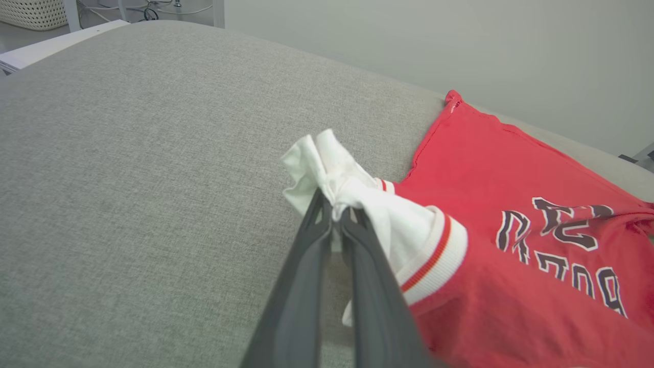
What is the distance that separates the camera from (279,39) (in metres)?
0.610

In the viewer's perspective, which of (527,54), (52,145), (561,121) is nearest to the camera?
(52,145)

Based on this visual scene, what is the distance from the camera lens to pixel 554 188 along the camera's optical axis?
0.904 ft

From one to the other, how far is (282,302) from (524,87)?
75.6 cm

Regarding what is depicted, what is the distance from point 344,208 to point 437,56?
0.618 metres

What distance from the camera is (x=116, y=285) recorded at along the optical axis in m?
0.134

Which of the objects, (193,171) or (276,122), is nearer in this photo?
(193,171)

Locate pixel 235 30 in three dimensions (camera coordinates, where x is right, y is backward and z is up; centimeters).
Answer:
(-22.7, -61.6, 36.5)

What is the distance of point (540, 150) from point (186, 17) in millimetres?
1544

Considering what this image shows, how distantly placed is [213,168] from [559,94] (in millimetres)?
779

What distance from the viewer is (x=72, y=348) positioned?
0.374ft

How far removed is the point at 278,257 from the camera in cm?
16.2

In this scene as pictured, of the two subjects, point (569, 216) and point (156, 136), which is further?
point (569, 216)

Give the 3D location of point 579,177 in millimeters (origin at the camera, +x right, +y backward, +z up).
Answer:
(328, -308, -2)

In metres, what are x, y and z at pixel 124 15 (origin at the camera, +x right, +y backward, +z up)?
(-0.851, -1.005, 0.680)

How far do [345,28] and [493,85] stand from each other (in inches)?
15.05

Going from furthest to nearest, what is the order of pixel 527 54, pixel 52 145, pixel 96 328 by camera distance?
pixel 527 54, pixel 52 145, pixel 96 328

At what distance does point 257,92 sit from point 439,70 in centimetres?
50.3

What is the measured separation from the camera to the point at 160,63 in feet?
0.889

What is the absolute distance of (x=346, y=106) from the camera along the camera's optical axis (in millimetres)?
288

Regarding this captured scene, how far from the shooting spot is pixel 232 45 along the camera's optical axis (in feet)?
1.118

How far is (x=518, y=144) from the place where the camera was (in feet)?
1.060
